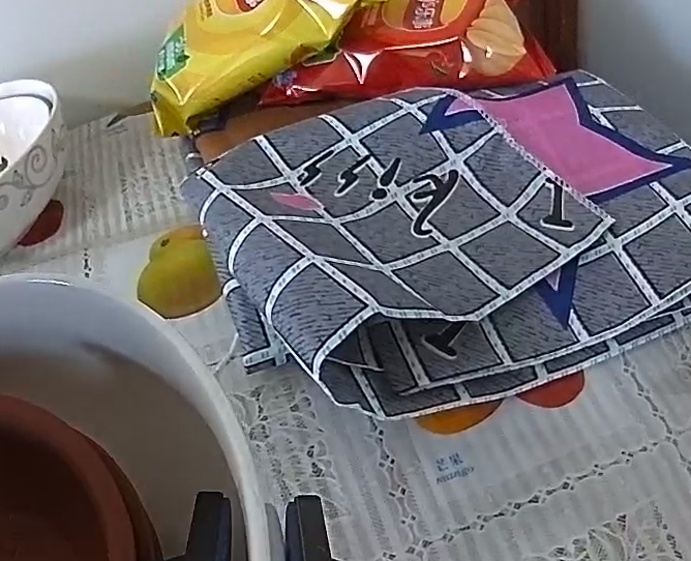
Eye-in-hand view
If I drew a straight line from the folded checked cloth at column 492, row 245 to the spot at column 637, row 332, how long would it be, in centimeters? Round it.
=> Approximately 8 centimeters.
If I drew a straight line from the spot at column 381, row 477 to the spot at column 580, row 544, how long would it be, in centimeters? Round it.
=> Approximately 9 centimeters.
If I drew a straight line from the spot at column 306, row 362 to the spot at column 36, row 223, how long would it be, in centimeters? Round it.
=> Approximately 28 centimeters.
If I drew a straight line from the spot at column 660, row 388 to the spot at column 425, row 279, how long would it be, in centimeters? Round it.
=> Approximately 12 centimeters.
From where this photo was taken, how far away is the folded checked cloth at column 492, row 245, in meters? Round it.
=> About 0.30 meters.
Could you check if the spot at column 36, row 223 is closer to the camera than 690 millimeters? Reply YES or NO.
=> YES.
